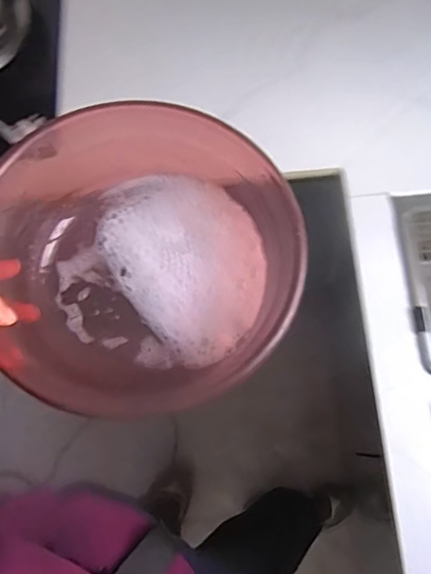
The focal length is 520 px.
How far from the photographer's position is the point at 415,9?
77.7 centimetres

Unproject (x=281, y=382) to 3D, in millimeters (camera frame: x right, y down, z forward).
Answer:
(186, 260, 1412)

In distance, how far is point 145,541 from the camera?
0.451 meters

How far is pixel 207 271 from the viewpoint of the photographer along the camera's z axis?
58.8 centimetres

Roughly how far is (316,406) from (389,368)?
78.2 cm

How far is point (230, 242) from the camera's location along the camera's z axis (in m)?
0.595

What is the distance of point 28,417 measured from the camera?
164.5cm

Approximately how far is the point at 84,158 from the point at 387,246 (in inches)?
15.10

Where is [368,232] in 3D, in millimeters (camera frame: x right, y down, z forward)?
(202, -72, 666)

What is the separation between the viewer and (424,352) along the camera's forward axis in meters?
0.624

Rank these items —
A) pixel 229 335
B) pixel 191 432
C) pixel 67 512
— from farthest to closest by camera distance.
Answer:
pixel 191 432
pixel 229 335
pixel 67 512

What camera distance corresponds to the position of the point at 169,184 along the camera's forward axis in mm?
632

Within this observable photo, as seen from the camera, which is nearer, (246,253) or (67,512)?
(67,512)

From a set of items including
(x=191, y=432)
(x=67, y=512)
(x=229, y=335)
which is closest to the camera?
(x=67, y=512)

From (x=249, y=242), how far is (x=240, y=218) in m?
0.032

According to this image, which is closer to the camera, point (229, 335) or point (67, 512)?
point (67, 512)

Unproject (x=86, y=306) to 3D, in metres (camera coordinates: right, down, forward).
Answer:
(-0.140, 0.021, 0.599)

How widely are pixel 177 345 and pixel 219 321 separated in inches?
2.09

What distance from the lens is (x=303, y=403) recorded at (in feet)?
4.543

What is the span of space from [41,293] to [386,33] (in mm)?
621

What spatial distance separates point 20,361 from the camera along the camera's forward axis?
474 millimetres

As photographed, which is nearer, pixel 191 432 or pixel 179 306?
pixel 179 306

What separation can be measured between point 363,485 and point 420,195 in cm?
82.2
